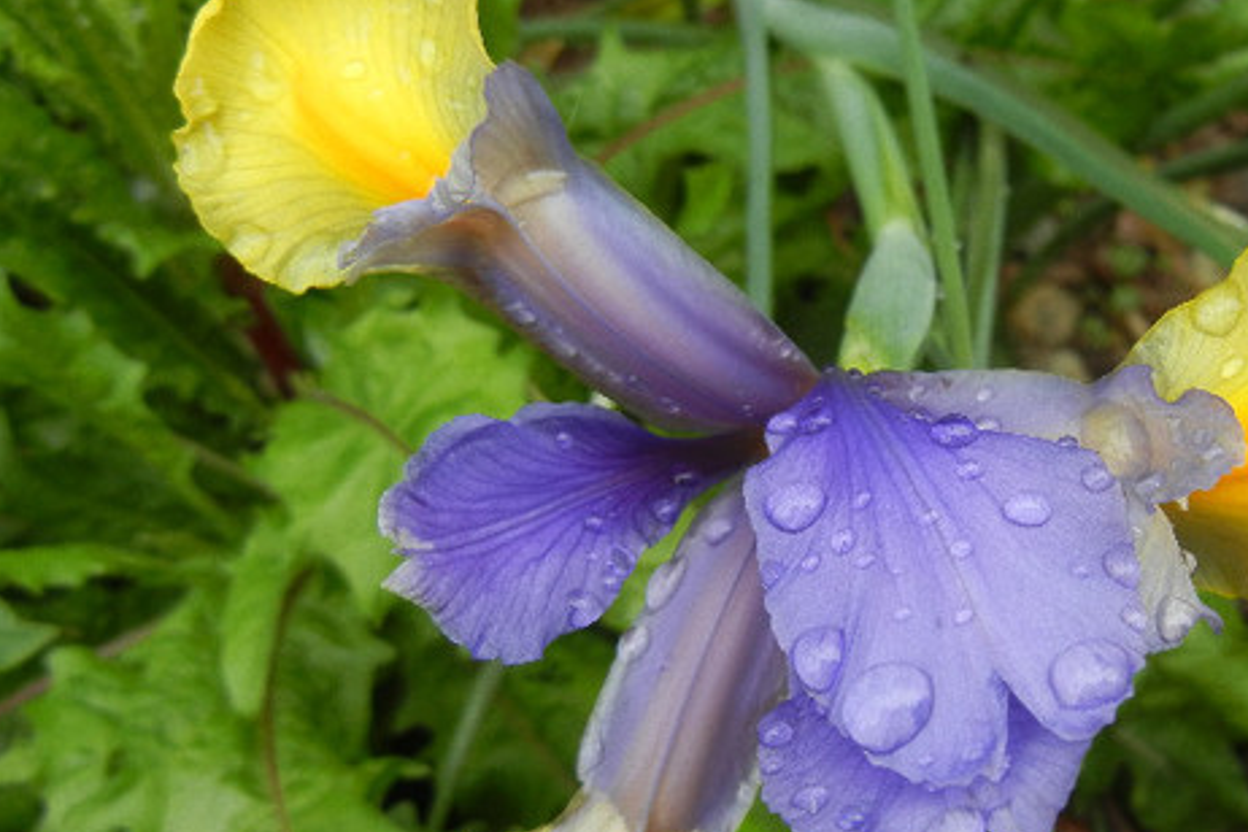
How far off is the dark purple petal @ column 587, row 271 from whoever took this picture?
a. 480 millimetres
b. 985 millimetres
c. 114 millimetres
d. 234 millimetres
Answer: c
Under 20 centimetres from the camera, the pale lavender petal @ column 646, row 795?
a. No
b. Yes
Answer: b
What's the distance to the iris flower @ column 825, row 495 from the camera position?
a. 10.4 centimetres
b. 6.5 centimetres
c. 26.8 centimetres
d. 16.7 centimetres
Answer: a
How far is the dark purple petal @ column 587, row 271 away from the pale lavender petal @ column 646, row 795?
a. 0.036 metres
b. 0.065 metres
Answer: a
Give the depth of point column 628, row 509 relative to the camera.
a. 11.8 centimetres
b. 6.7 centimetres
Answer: a
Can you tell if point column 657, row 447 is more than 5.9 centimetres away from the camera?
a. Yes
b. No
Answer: a
